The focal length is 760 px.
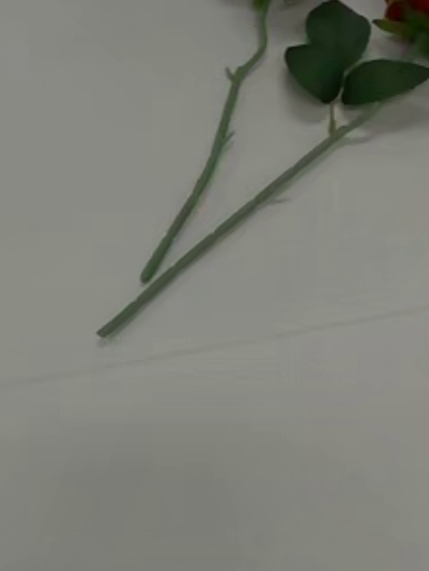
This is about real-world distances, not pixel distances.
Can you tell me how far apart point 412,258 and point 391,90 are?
0.109 meters

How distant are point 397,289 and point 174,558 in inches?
7.56

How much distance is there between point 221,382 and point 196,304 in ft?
0.169

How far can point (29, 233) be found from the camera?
19.17 inches

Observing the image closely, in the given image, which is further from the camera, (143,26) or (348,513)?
(143,26)

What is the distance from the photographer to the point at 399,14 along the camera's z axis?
498 mm

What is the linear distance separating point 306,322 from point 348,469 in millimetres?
88

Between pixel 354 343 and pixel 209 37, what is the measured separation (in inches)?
10.02

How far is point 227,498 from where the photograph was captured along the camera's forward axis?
38.8 centimetres

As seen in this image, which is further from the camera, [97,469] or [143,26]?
[143,26]

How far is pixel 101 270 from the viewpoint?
46.6 cm

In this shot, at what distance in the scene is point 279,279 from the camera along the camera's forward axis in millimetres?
445

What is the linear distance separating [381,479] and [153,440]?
0.402 ft

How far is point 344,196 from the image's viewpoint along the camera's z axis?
46.7 cm

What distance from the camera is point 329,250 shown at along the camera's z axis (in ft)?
1.477

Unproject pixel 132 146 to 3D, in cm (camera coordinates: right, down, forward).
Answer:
(-5.4, -9.1, 50.9)

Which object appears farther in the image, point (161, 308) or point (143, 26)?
point (143, 26)

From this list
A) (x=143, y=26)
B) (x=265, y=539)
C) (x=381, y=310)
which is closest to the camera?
(x=265, y=539)

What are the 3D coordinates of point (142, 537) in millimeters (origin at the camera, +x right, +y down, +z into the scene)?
(-37, 130, 384)

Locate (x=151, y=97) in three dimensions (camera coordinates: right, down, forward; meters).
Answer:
(-0.042, -0.126, 0.527)

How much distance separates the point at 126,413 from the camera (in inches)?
16.48

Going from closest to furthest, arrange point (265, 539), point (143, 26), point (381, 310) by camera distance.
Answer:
point (265, 539) < point (381, 310) < point (143, 26)

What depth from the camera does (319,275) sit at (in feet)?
1.454
